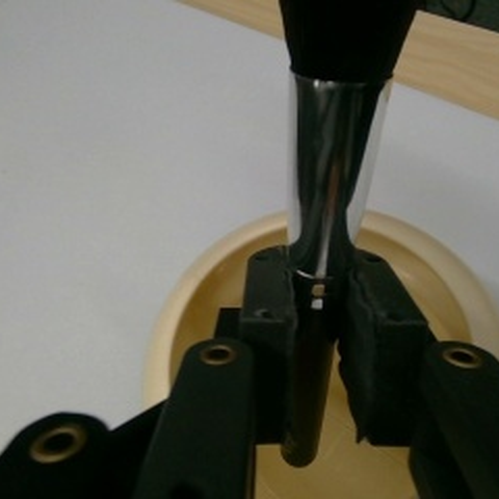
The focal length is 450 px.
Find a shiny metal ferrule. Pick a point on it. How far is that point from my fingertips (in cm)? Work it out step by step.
Where the fingertips would meet: at (303, 275), depth ≈ 11.2 cm
Shiny metal ferrule: at (337, 109), depth ≈ 6.7 cm
Ahead = object depth − fingertip depth = 6.7 − 11.2 = -4.5 cm
Right of the fingertips ≈ 0.2 cm
Down from the fingertips ≈ -2.7 cm
Distance = √(ahead² + right² + down²) = √((-4.5)² + 0.2² + (-2.7)²) = 5.3 cm
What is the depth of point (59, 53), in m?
0.39
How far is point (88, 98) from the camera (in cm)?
34.5
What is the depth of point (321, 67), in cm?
6.3
